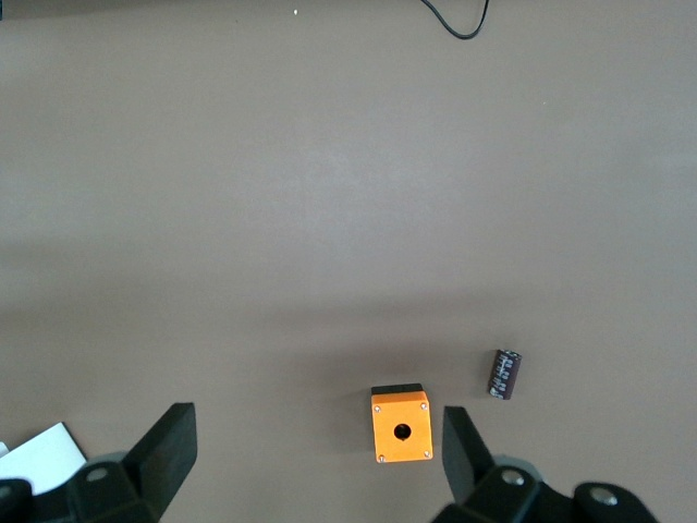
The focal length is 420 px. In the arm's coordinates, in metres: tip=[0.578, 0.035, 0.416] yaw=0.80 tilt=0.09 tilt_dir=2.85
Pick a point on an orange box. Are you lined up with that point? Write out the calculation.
Orange box: pixel (402, 426)
Where the gripper would land: (352, 294)
Error right in the picture ≈ 0.063 m
Error up in the picture ≈ -0.167 m
Picture right, in the arm's axes = (cos(yaw), sin(yaw)) = (cos(0.80), sin(0.80)) = (0.697, 0.717)
Picture up, in the arm's axes = (-sin(yaw), cos(yaw)) = (-0.717, 0.697)
Move = error right × picture right + error up × picture up = 0.063 × (0.697, 0.717) + (-0.167) × (-0.717, 0.697) = (0.164, -0.071) m
Goal = tip + move = (0.578, 0.035) + (0.164, -0.071) = (0.742, -0.036) m
Length of the move = √(0.164² + (-0.071)²) = 0.179 m
Lined up (within 0.02 m)? 0.179 ≥ 0.02, so no
